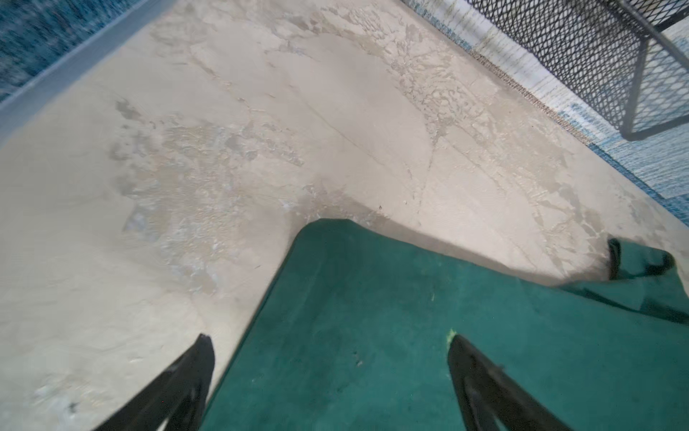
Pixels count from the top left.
Which one is farther, camera-wise: the plain dark green cloth t-shirt @ x=372, y=336 or point x=420, y=106? point x=420, y=106
Which one is farther, camera-wise: point x=62, y=49 or point x=107, y=238? point x=62, y=49
Which one is farther, camera-wise: point x=109, y=86 or point x=284, y=19? point x=284, y=19
Which one is farther, camera-wise: the bare beige bench @ x=261, y=111 or point x=607, y=91? point x=607, y=91
